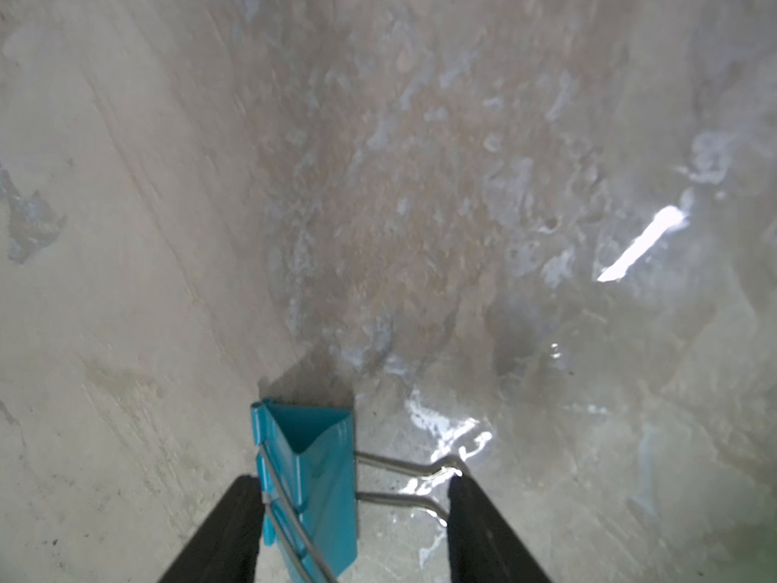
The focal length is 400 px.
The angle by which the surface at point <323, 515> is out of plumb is 29°.
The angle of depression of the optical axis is 72°.
